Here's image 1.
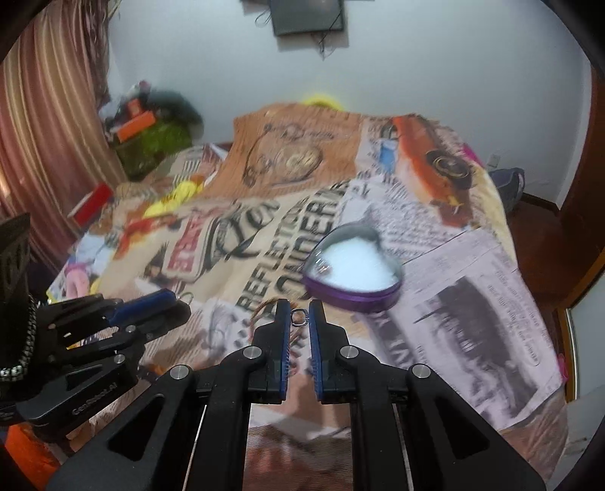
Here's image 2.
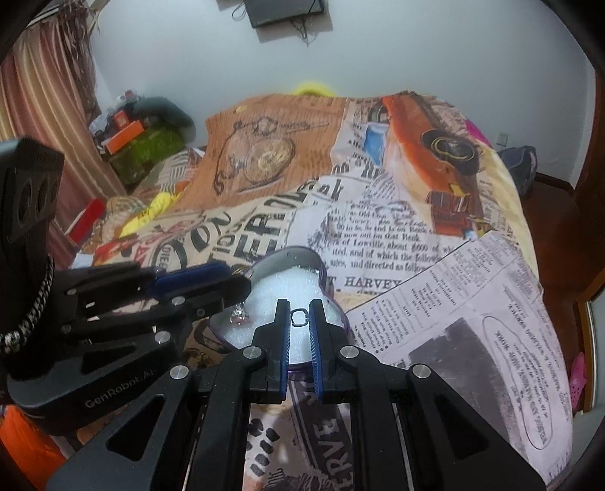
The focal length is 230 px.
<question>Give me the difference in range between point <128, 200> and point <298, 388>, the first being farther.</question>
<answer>67.5 cm.</answer>
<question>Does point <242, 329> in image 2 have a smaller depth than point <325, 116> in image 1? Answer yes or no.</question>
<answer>Yes.</answer>
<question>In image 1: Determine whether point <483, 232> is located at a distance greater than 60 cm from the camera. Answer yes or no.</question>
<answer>No.</answer>
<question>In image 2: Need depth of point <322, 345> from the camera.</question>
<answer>8.6 cm.</answer>
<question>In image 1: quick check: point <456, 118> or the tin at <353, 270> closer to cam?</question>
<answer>The tin at <353, 270>.</answer>
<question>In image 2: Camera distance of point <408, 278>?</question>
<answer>17.6 cm.</answer>
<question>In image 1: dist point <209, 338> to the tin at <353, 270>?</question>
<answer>15.6 cm.</answer>
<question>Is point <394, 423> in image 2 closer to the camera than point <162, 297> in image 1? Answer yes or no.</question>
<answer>Yes.</answer>
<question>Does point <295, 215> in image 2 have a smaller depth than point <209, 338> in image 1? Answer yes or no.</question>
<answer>No.</answer>
